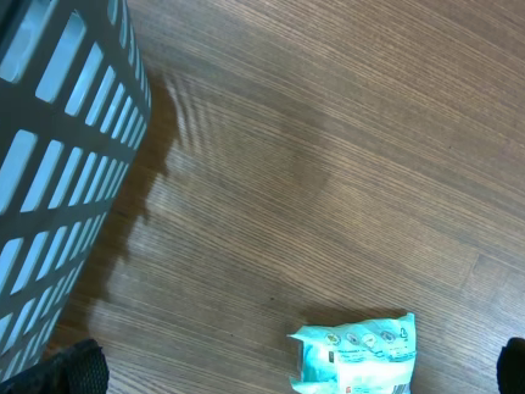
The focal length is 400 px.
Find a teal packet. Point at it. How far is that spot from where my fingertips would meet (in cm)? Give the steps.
Where the fingertips would meet: at (300, 360), depth ~ 9.5 cm
Teal packet: at (358, 355), depth ~ 31.8 cm
Ahead = object depth - fingertip depth = 31.8 - 9.5 = 22.3 cm
Right of the fingertips ~ 4.4 cm
Down from the fingertips ~ 7.5 cm
Straight-line distance = sqrt(ahead**2 + right**2 + down**2) = sqrt(22.3**2 + 4.4**2 + 7.5**2) = 23.9 cm
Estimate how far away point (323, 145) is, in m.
0.34
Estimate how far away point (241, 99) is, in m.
0.33
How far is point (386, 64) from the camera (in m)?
0.35
